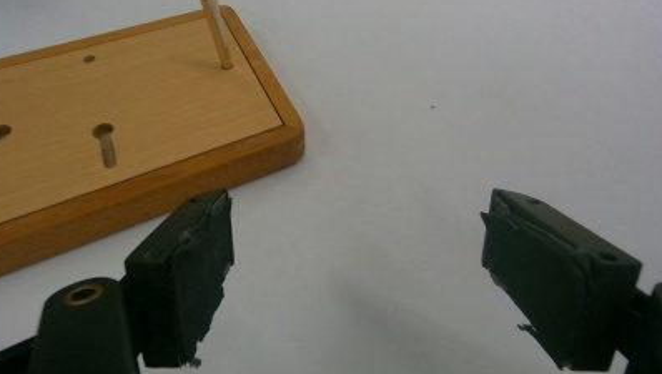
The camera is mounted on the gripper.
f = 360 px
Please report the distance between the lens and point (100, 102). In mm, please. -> About 178 mm
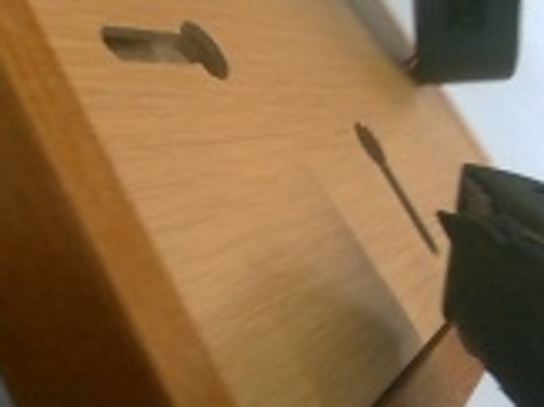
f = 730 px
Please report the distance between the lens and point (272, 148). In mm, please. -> About 103 mm
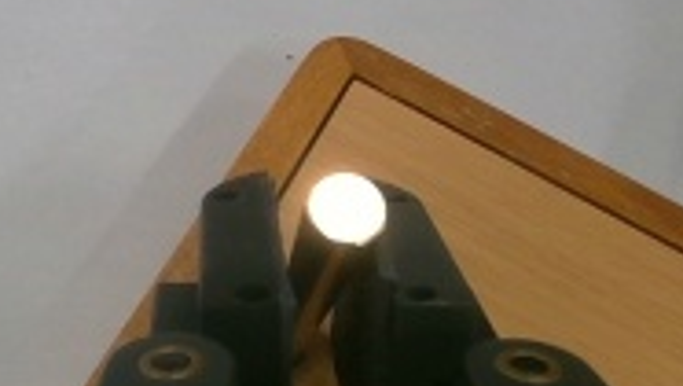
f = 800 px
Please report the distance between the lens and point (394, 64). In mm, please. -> About 142 mm
